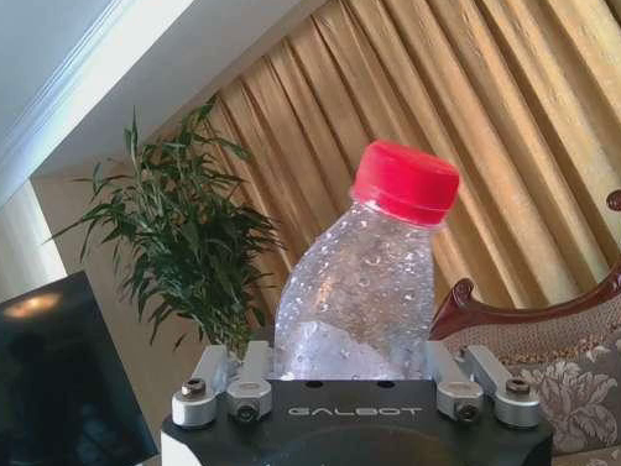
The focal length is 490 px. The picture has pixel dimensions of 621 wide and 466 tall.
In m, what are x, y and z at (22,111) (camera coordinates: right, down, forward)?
(-1.450, -0.613, 2.430)

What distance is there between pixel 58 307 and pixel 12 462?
26.43 inches

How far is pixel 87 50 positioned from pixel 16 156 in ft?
2.833

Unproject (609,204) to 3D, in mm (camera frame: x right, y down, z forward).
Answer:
(910, -87, 1452)

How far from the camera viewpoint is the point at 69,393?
2211mm

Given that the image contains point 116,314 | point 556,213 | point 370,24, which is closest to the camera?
point 556,213

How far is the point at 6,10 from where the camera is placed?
5.867ft

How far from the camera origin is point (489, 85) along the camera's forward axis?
205.2cm

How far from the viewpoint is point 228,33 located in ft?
7.077

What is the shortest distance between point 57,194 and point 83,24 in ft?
3.419

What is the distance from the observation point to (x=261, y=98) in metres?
2.685

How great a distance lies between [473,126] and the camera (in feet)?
6.922

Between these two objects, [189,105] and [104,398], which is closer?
[104,398]

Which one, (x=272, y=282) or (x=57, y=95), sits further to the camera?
(x=272, y=282)

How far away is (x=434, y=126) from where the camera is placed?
2.201 metres

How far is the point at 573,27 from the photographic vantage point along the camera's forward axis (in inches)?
72.80

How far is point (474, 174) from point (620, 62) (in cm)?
68.3

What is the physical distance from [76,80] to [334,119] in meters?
1.248

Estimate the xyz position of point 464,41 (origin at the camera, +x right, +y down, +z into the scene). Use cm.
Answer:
(67.1, -83.6, 208.0)

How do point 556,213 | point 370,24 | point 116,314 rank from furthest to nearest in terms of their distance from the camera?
point 116,314 → point 370,24 → point 556,213

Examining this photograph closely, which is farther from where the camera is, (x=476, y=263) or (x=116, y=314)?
(x=116, y=314)

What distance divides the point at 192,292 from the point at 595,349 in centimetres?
149.6

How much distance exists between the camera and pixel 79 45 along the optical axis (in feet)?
7.021
